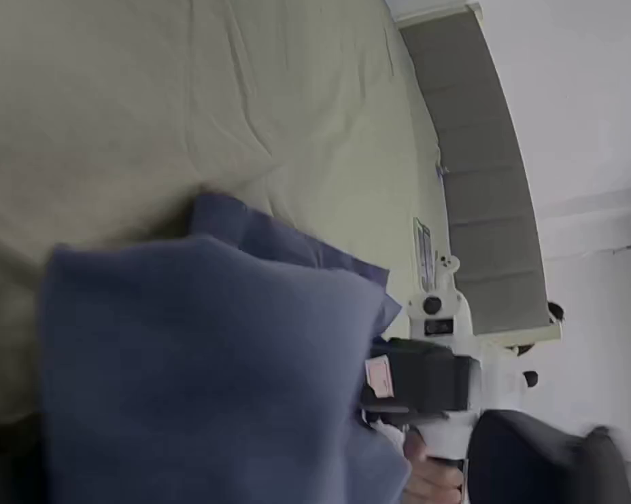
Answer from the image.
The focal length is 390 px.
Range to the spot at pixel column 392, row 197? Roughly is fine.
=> 50 centimeters.
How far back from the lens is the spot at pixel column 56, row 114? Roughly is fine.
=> 8 centimeters.
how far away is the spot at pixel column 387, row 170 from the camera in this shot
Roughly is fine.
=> 50 centimeters.
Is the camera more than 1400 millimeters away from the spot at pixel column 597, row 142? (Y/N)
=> Y.
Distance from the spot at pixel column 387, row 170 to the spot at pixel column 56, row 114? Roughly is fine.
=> 46 centimeters.
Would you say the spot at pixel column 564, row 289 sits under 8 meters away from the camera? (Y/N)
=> Y.
